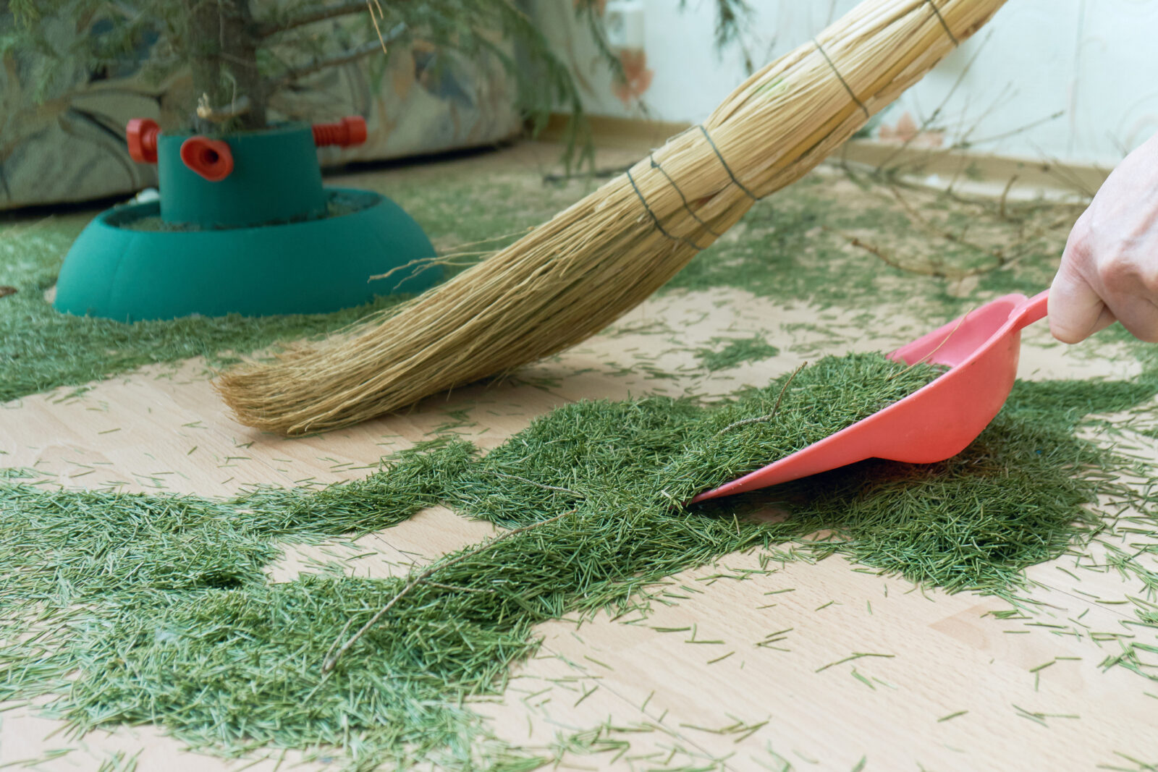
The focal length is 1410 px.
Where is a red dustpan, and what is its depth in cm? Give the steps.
Location: (929, 405)
Opposite edges: (692, 499), (1044, 315)
Span in pixels = √((1044 - 692)² + (499 - 315)²) = 397 px
Physical span ≈ 22.9 cm
Depth = focal length × physical span / span in pixels = 1410 × 22.9 / 397 = 81.3 cm
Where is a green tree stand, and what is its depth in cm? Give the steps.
Location: (242, 233)
Opposite edges: (72, 247), (416, 222)
Span in pixels = √((416 - 72)² + (247 - 222)²) = 345 px
Physical span ≈ 29.8 cm
Depth = focal length × physical span / span in pixels = 1410 × 29.8 / 345 = 121.8 cm
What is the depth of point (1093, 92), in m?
1.54
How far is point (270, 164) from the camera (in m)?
1.23
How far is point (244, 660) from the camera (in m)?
0.71
